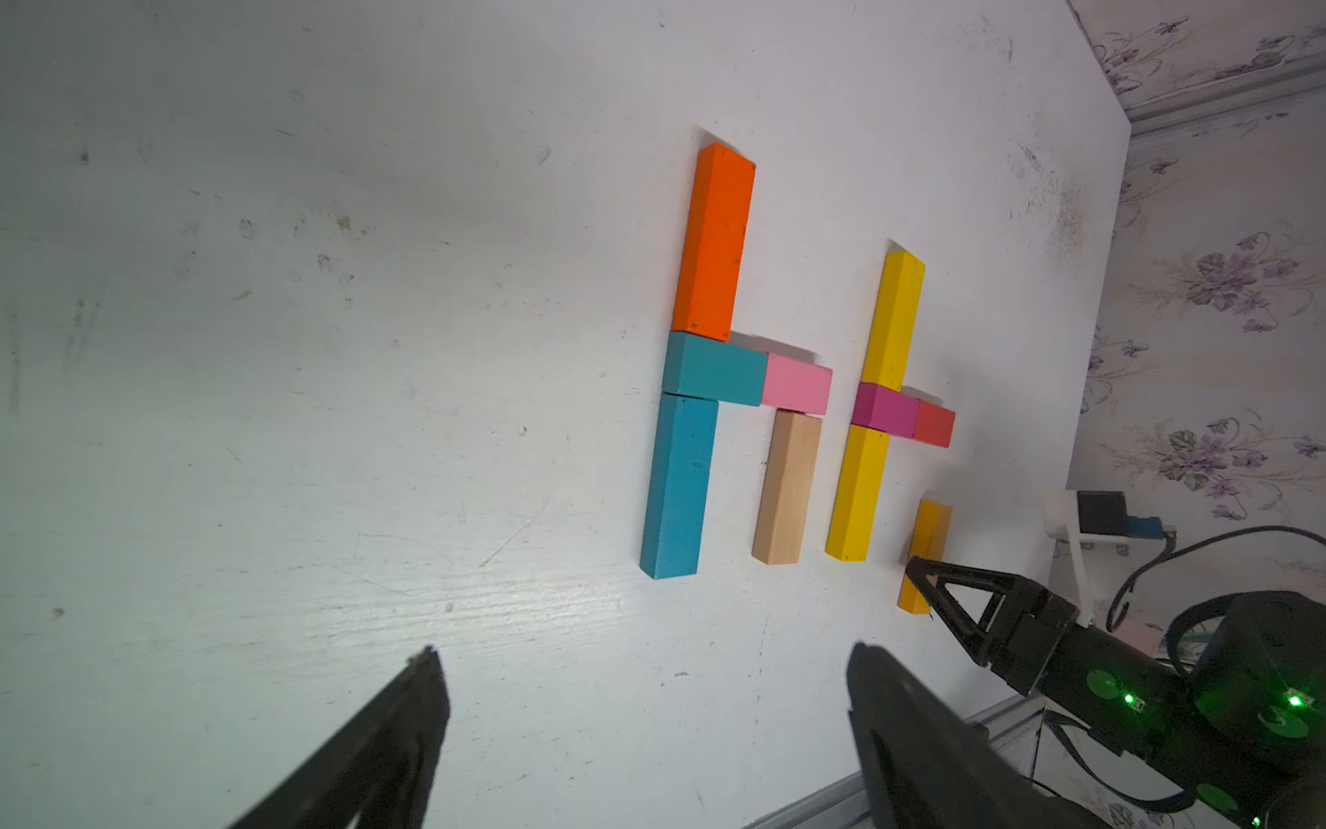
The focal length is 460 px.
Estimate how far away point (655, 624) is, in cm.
25.7
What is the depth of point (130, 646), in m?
0.15
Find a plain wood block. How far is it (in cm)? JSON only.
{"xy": [794, 447], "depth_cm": 28.5}
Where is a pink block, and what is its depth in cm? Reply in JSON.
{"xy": [798, 381], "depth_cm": 28.0}
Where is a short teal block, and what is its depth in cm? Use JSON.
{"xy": [711, 369], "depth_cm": 24.2}
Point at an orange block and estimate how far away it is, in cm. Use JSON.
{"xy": [725, 174], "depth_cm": 23.4}
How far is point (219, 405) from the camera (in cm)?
15.1
